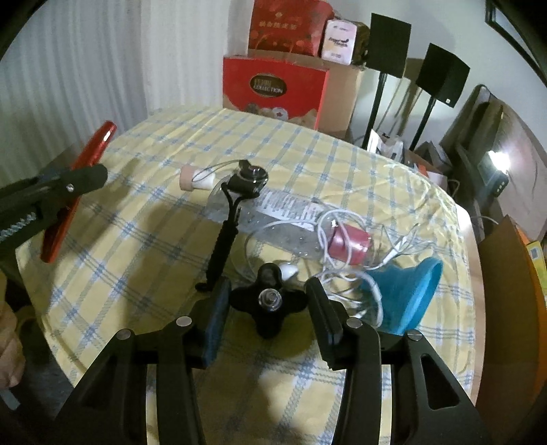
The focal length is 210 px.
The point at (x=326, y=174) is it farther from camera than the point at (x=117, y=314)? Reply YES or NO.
YES.
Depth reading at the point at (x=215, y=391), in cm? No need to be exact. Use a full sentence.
Relative to the camera, the point at (x=215, y=391) sits at a depth of 9 cm.
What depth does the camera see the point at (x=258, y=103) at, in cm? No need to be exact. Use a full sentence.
In this image, the depth of the point at (x=258, y=103) is roughly 57 cm.
